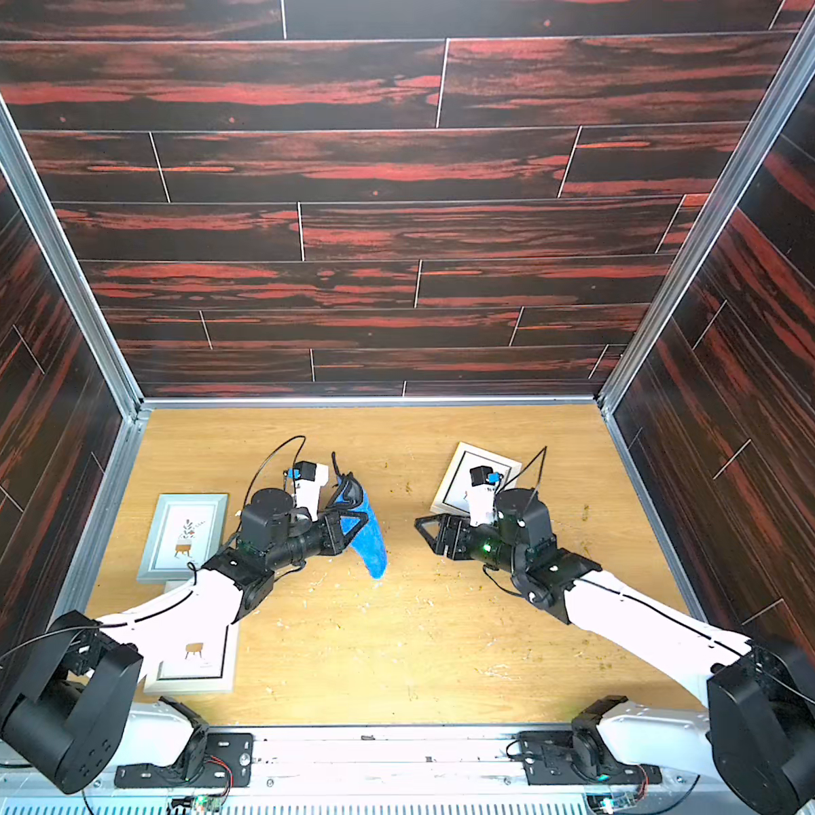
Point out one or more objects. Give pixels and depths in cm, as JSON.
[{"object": "white picture frame", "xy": [208, 661], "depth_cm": 83.9}]
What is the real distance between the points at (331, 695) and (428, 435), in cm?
60.6
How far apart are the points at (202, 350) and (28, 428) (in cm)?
39.6
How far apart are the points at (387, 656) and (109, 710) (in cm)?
52.1
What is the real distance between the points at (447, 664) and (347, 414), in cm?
60.6
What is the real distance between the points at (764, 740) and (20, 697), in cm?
63.1
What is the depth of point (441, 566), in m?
0.961
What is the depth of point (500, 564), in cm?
70.9
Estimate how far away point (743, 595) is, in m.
0.841
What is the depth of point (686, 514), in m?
0.983
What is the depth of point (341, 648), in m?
0.863
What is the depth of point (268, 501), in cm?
67.2
